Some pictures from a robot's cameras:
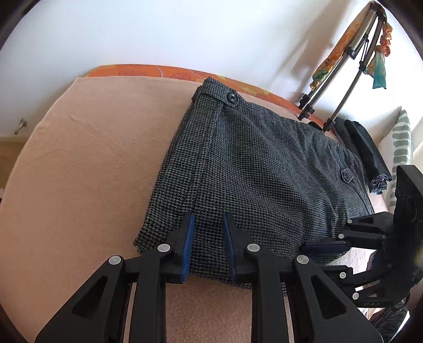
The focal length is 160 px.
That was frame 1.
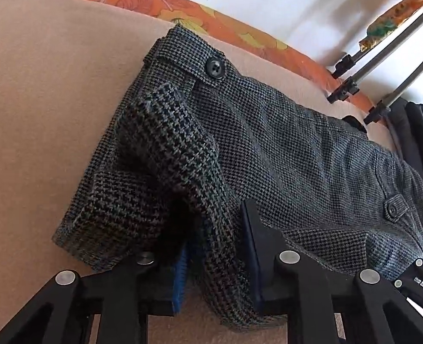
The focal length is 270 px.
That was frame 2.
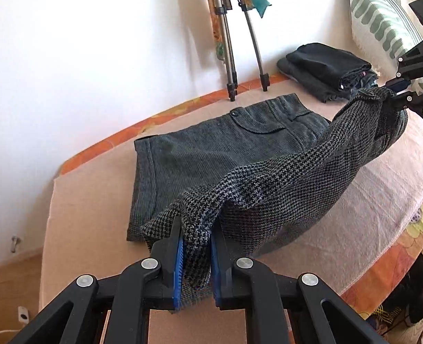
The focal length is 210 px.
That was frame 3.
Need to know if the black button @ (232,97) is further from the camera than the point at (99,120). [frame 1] yes
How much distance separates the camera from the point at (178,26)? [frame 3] 47.0cm
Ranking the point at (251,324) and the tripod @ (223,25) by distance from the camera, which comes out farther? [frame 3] the tripod @ (223,25)
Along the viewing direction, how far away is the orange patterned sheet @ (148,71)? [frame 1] 29.6cm
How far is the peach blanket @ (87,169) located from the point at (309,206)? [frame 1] 24.3cm
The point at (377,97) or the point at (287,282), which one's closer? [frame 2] the point at (287,282)
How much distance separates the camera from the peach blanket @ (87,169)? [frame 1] 13.6cm
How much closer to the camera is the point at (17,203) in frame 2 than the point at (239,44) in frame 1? 16.6cm
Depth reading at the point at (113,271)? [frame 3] 26.3cm
